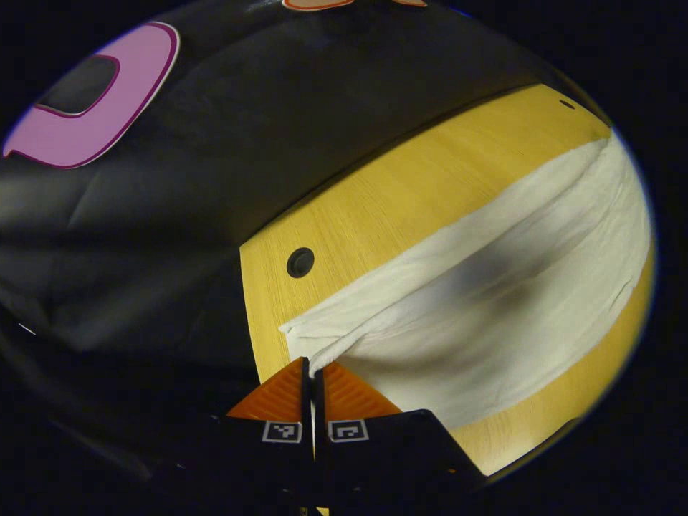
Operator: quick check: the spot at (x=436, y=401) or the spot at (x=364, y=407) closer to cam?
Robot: the spot at (x=364, y=407)
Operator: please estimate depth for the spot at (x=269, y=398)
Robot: approx. 8.1 centimetres
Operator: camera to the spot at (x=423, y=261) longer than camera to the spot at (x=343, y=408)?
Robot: yes
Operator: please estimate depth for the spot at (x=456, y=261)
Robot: approx. 14.1 centimetres
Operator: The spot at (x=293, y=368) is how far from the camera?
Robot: approx. 11.2 centimetres
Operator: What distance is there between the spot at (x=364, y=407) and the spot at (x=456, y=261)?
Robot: approx. 11.4 centimetres
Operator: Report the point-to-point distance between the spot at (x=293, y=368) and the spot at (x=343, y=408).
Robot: approx. 4.6 centimetres
